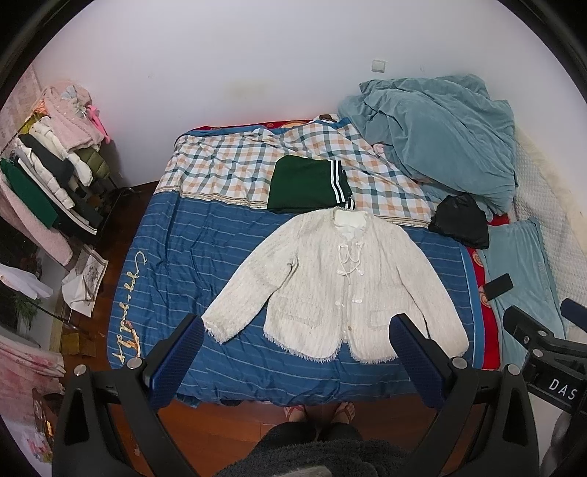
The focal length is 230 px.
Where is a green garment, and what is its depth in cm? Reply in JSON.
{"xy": [304, 184], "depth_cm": 96.7}
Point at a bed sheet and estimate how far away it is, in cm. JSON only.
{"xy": [190, 244], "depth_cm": 91.8}
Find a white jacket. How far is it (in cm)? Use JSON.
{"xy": [335, 290], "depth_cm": 78.4}
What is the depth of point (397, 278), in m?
0.789
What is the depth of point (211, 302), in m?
0.786
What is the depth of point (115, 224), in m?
1.633
